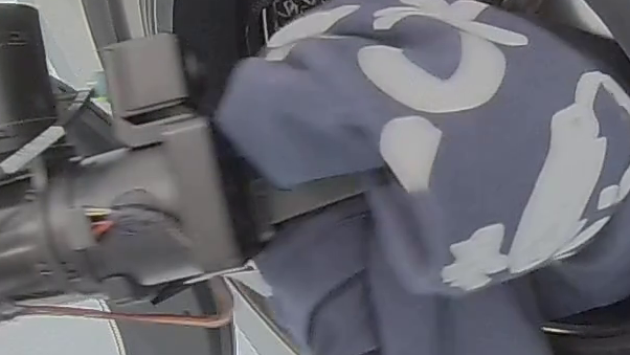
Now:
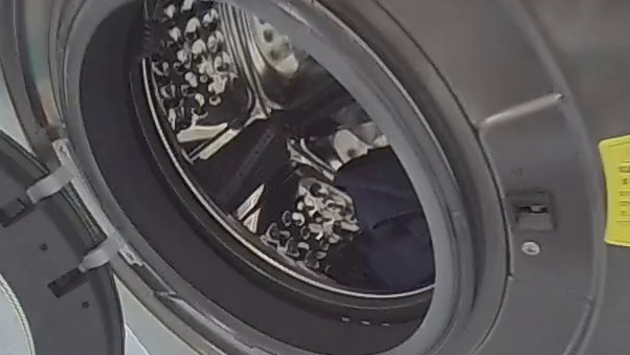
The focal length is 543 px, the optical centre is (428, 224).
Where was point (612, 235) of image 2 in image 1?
out of view
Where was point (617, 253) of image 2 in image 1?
out of view
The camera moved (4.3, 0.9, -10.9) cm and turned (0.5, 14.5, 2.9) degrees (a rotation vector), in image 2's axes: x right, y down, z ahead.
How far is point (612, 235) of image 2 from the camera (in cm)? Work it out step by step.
In image 1: out of view, so can't triangulate
Estimated depth ≈ 22.9 cm
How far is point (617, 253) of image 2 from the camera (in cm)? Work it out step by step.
In image 1: out of view, so can't triangulate
Estimated depth ≈ 23.5 cm
